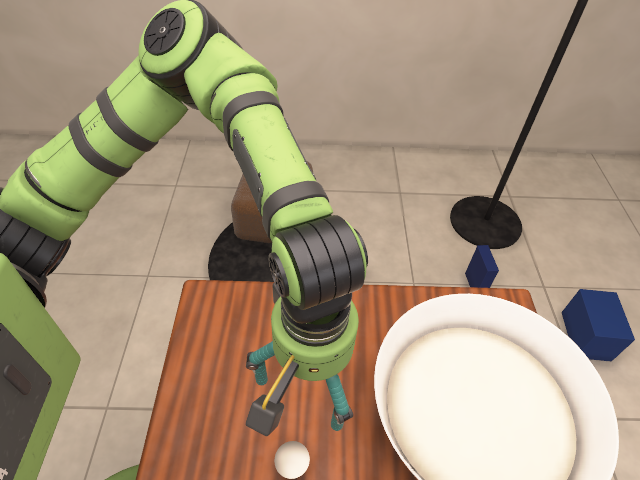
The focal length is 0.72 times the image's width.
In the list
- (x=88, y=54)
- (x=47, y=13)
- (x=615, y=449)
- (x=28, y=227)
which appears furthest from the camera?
(x=88, y=54)

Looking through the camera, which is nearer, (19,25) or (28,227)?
(28,227)

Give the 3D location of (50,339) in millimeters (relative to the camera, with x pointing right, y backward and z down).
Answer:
(-310, -538, 114)

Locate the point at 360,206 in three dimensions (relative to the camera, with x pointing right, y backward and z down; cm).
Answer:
(21.2, -244.6, -17.5)

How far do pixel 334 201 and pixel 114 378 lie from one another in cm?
131.7

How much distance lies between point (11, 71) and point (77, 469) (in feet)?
6.651

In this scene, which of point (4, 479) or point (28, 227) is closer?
point (4, 479)

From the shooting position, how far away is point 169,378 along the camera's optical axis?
40.16 inches

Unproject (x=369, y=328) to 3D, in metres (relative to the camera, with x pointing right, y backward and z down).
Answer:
(0.119, -1.120, 0.212)

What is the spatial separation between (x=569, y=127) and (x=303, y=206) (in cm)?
278.7

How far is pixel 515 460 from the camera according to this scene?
84.8 cm

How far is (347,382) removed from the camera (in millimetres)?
1029

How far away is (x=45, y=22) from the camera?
2.247 metres

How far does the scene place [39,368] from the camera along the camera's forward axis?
0.515 metres

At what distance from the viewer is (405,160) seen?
106.63 inches

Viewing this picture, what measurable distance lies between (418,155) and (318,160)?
0.591 metres

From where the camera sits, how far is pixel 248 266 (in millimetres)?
2116

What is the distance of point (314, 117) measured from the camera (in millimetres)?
2638

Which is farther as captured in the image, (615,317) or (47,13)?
(47,13)

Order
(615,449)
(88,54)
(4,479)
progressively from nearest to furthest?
(4,479) < (615,449) < (88,54)

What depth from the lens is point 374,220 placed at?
7.817ft

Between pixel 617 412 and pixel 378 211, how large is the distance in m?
1.322

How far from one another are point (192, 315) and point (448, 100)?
198.2 cm
